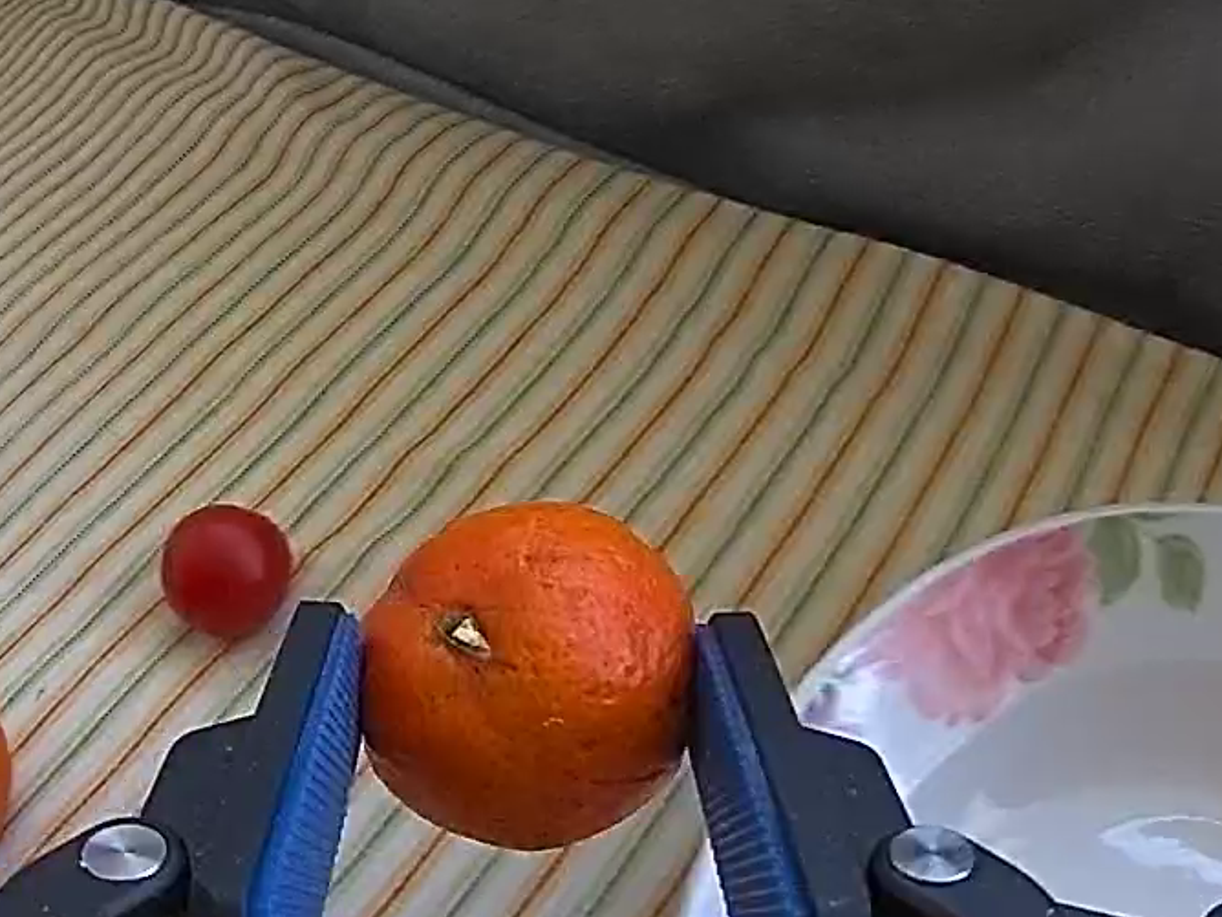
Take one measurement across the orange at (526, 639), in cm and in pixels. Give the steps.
Real span ≈ 3.8 cm
Edges: (526, 504), (526, 848)
Span in the image = 848 - 504 = 344 px
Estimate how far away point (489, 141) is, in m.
0.292
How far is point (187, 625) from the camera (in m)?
0.210
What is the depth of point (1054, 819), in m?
0.163
